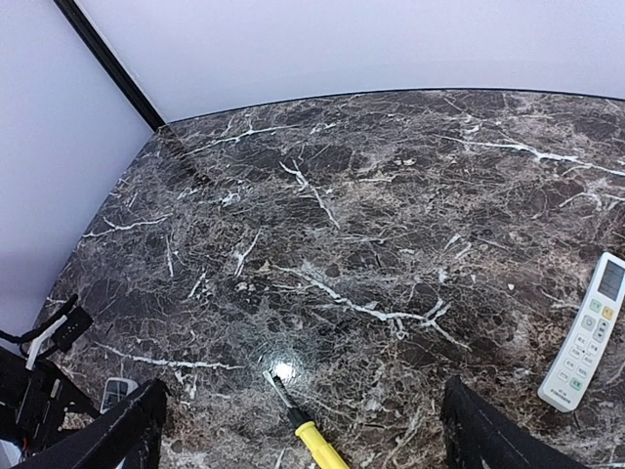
> Does the remote control located at [562, 388] appear somewhere other than right of the photo's centre?
no
> Suppose a sheet of paper hides the photo's left half. Would most of the remote control located at [562, 388] be hidden?
no
